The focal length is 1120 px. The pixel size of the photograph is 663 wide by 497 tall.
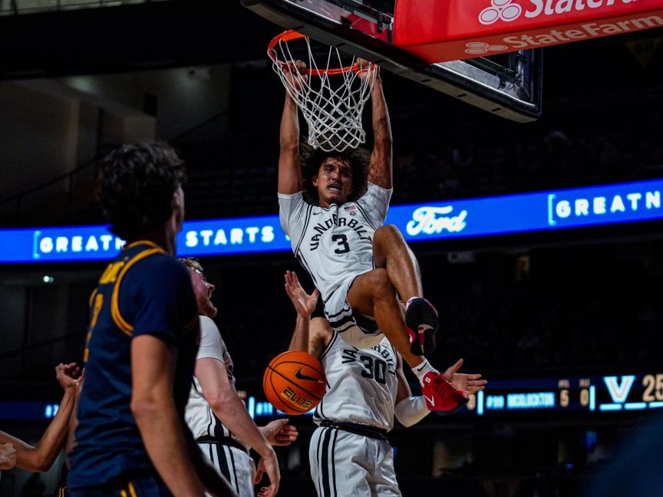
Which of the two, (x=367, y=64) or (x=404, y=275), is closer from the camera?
(x=404, y=275)

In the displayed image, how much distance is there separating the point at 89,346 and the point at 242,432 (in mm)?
1561

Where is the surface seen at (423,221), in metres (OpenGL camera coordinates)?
(1.37, 0.40, -16.60)

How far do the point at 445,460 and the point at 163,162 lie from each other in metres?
18.4

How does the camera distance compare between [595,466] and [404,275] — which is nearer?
[404,275]

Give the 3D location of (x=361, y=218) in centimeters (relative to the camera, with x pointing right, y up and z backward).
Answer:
(17, 17, -642)

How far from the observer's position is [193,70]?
2424 centimetres

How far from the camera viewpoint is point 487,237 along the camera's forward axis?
16026 mm

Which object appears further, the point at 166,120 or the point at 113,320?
the point at 166,120

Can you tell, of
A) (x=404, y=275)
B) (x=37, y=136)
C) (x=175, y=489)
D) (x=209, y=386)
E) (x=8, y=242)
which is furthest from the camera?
(x=37, y=136)

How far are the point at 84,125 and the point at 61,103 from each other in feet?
2.14

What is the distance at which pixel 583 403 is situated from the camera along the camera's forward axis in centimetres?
1527

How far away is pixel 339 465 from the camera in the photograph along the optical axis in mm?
5698

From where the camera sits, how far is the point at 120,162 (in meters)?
2.97

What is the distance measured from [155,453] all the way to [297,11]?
3.48 metres

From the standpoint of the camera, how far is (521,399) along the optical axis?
618 inches

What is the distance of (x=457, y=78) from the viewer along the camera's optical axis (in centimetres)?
637

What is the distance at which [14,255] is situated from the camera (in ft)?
61.9

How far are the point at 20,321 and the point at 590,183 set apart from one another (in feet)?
39.4

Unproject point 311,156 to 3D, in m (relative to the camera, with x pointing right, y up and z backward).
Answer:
(-0.13, 0.57, -6.94)

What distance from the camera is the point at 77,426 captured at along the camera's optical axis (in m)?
2.94

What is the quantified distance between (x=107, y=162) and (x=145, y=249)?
27 cm

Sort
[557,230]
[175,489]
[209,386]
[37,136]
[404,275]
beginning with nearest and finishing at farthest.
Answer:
[175,489], [209,386], [404,275], [557,230], [37,136]
